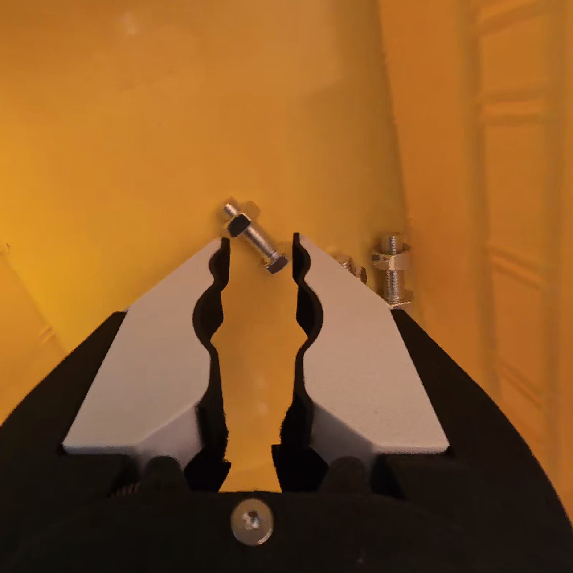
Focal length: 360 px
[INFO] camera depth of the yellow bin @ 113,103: 0.135 metres.
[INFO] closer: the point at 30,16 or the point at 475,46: The point at 475,46.
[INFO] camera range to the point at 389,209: 0.168 metres.
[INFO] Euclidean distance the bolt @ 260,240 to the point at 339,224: 0.039 metres.
